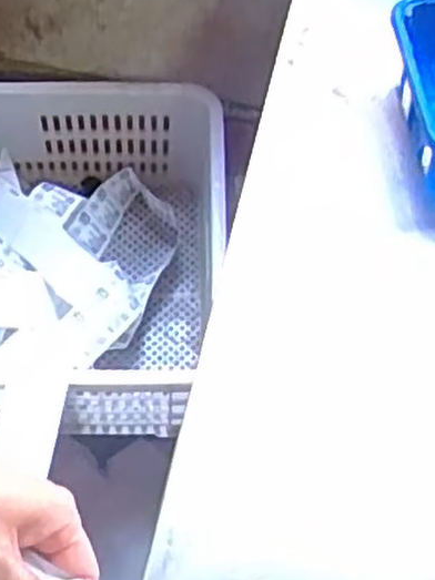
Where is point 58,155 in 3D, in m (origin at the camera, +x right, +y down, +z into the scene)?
(-0.223, -0.183, 1.149)

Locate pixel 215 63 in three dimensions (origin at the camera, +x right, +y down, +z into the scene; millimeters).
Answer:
(-4, -301, 1146)

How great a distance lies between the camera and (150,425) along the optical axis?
96.4 cm

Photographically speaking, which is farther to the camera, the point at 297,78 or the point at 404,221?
the point at 297,78

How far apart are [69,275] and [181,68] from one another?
0.36 metres

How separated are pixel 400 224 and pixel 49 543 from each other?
0.32 metres

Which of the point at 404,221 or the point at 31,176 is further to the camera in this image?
the point at 31,176

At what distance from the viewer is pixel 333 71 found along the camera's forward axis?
2.072 feet

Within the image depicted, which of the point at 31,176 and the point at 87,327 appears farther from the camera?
the point at 31,176

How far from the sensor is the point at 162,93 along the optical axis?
41.09 inches

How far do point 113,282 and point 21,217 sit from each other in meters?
0.19

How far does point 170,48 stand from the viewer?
1149 mm

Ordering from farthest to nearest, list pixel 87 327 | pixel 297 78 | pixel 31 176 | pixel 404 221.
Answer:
1. pixel 31 176
2. pixel 87 327
3. pixel 297 78
4. pixel 404 221

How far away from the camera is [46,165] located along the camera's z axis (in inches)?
45.67

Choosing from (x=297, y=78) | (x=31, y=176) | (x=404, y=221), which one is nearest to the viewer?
(x=404, y=221)

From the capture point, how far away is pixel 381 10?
650mm

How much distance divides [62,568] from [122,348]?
0.66m

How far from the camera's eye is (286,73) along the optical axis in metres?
0.62

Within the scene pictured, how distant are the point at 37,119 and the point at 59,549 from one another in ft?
2.60

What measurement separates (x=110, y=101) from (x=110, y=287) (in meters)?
0.25

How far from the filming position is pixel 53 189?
108.4cm

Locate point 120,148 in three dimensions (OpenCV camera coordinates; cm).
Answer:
(-13.3, -18.8, 112.1)

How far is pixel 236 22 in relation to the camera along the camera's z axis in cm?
107.9
